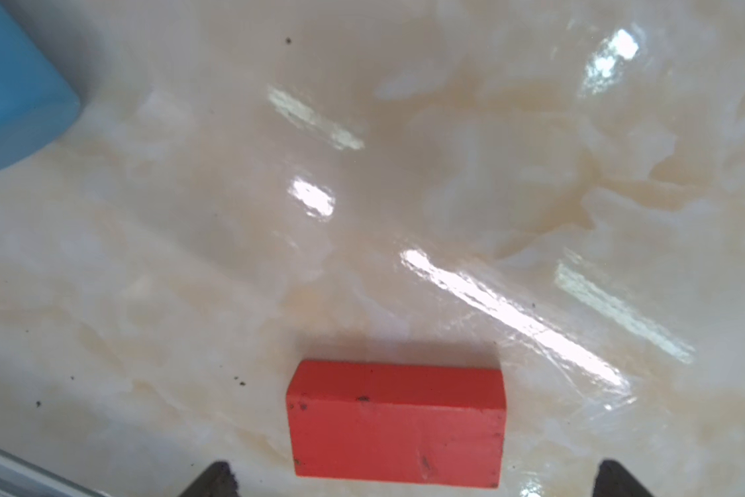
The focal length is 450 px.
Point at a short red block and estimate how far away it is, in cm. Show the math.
Location: (385, 422)
Endpoints: (288, 418), (504, 429)
Span in the image = sqrt((504 - 288)^2 + (429 - 418)^2) = 216 px
True span ≈ 6.0 cm
Depth = focal length * true span / span in the image = 450 * 6.0 / 216 = 12.5 cm
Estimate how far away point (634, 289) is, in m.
0.118
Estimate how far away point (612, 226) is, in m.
0.112
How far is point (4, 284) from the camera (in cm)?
13.3
